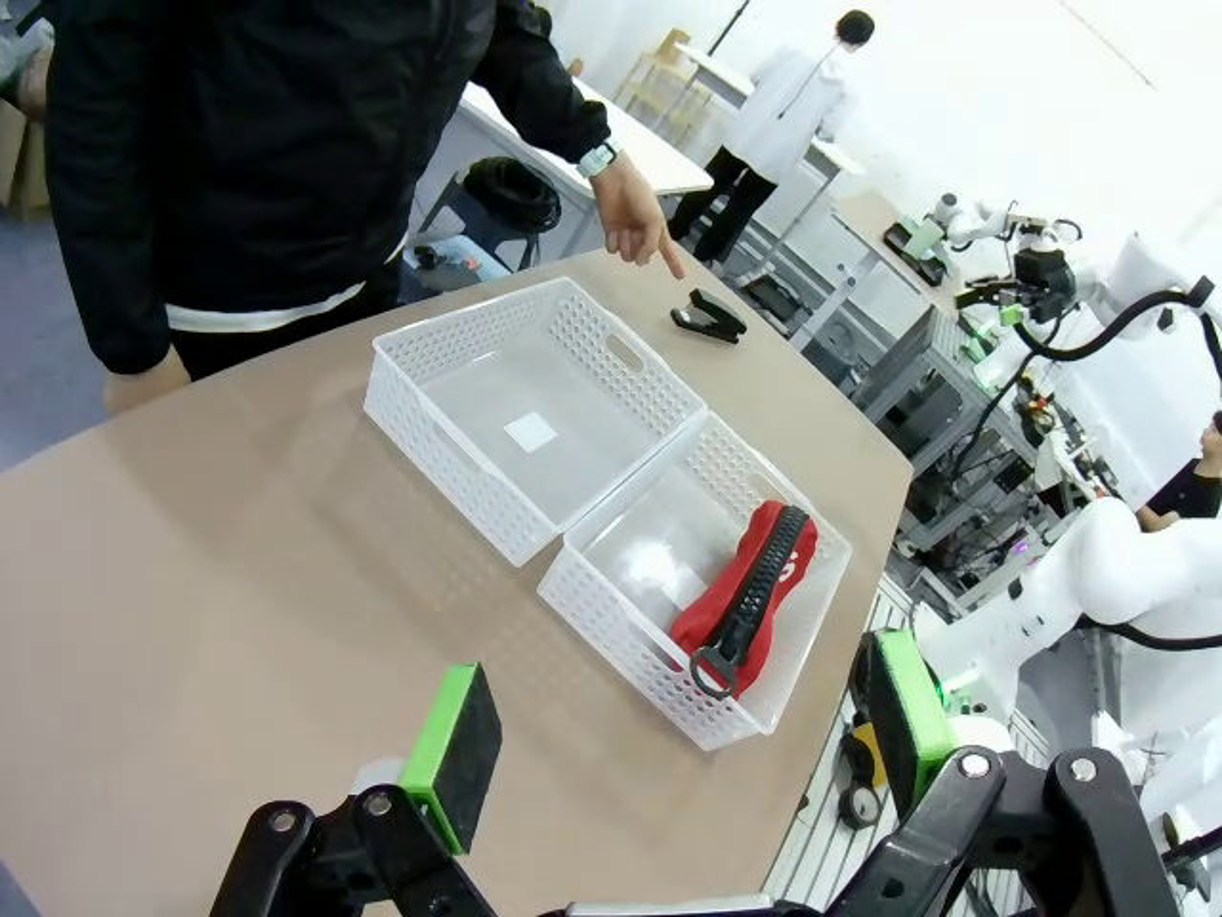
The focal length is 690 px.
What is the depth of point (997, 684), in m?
0.878
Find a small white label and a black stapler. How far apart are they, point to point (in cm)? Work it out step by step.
Small white label: pixel (531, 430), depth ≈ 65.9 cm
Black stapler: pixel (707, 316), depth ≈ 101.0 cm
Offset in the image plane ≈ 29.1 cm
Depth offset = 101.0 − 65.9 = 35.1 cm
Straight-line distance = √(offset in the image plane² + depth offset²) = √(29.1² + 35.1²) = 45.6 cm
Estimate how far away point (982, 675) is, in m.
0.878
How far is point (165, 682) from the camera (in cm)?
34.7
